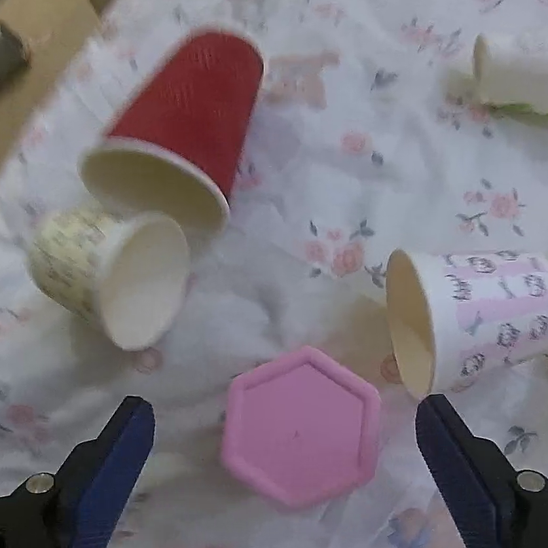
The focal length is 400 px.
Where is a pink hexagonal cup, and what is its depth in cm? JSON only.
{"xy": [298, 434], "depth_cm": 11.6}
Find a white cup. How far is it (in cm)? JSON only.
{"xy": [535, 71], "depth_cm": 19.2}
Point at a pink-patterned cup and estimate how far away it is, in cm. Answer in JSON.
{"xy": [480, 317], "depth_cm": 14.3}
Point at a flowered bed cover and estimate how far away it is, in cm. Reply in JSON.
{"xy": [366, 186], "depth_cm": 23.1}
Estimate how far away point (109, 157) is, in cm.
17.5
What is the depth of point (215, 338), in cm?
21.8
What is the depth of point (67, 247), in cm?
17.7
